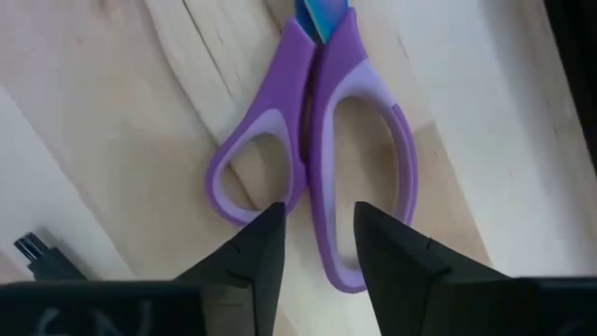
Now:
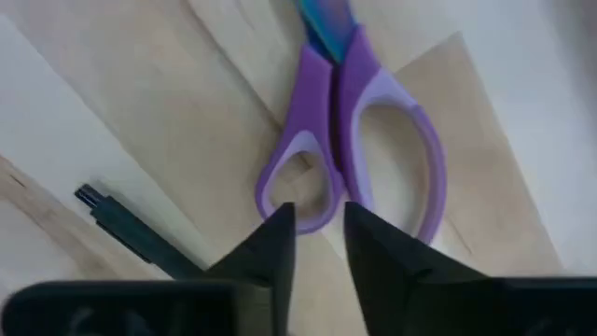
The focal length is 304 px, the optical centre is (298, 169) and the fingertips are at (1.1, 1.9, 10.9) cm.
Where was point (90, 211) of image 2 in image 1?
[29, 264]
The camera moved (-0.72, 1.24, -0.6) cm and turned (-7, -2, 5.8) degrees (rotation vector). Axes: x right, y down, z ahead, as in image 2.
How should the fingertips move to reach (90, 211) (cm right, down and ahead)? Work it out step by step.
In image 1: (29, 264)
Lens distortion: small
With the camera's turn undone = (29, 264) rotated by (7, 2, -5.8) degrees = (64, 247)
Parallax in y = 247 - 211 = 36 px
Pixels from centre = 247 - 169 = 78 px
Depth = (focal length · move down - pixels from centre · move ahead) / parallax = (304 · 1.24 - 78 · (-0.6)) / 36 = (376.96 - (-46.8)) / 36 = 423.76 / 36 = 11.8 cm
Right of the camera = (x - centre x) · depth / focal length = (90 - 298) · 11.8 / 304 = -8.1 cm
Down from the camera = (y - centre y) · depth / focal length = (211 - 169) · 11.8 / 304 = 1.6 cm
From the fingertips = (right, down, depth) - fingertips = (-8.1, 1.6, 11.8) - (1.1, 1.9, 10.9) = (-9.2, -0.3, 0.9) cm
Between the fingers? no
